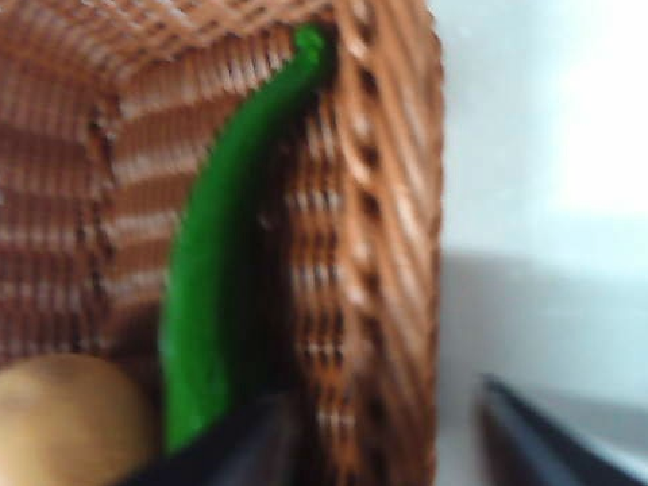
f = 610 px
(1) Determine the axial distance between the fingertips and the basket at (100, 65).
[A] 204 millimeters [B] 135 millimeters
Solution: B
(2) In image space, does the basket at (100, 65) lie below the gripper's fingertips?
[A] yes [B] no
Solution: B
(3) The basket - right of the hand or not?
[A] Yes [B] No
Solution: B
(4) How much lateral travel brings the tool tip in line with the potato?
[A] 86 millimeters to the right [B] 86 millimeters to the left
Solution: B
